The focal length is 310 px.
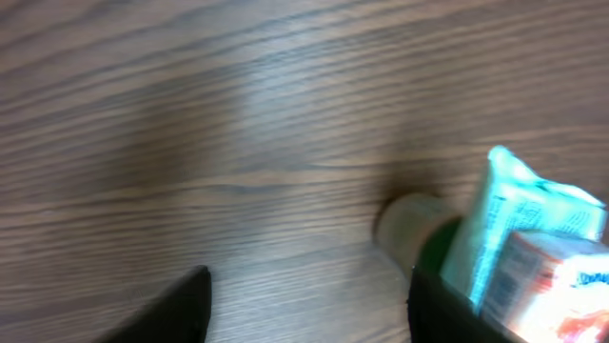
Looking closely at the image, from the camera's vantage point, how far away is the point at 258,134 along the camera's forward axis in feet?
0.719

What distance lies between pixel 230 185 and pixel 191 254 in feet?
0.197

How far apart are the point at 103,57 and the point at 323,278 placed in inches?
8.75

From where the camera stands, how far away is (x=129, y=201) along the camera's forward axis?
8.25 inches

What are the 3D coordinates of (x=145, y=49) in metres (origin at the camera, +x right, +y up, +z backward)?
(-0.100, 0.077, -0.191)

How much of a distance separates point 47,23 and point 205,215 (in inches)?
5.83

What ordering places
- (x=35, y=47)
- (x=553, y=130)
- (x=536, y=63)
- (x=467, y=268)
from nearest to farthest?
(x=467, y=268), (x=35, y=47), (x=536, y=63), (x=553, y=130)

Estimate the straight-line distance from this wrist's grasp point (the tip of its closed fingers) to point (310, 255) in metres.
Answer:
0.159

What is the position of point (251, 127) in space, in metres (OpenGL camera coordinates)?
(-0.038, 0.032, -0.217)

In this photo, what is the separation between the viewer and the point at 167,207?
0.216 m

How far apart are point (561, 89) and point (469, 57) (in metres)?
0.102

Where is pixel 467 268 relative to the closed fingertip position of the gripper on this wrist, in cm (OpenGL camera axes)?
(8.4, -1.5, -6.2)

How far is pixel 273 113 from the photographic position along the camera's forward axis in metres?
0.218

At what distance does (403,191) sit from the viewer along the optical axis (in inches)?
10.11

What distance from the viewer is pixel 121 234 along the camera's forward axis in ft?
0.698

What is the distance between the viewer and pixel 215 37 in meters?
0.199

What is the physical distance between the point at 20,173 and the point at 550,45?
0.404 meters

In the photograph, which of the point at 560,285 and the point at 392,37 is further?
the point at 392,37

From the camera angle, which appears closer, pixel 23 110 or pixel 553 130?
pixel 23 110

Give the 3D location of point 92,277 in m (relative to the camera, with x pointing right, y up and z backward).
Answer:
(-0.149, -0.074, -0.215)

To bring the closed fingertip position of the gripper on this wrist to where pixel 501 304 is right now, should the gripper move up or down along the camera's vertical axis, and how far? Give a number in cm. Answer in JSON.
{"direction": "down", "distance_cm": 2.9}

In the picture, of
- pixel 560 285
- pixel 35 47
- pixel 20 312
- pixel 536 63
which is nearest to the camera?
pixel 560 285

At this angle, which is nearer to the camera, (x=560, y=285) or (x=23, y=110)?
(x=560, y=285)

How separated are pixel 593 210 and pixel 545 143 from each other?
150 millimetres

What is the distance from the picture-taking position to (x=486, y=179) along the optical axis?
0.506ft

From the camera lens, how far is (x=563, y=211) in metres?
0.152

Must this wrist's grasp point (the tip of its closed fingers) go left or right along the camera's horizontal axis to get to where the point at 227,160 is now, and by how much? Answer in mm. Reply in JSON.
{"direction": "left", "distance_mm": 54}
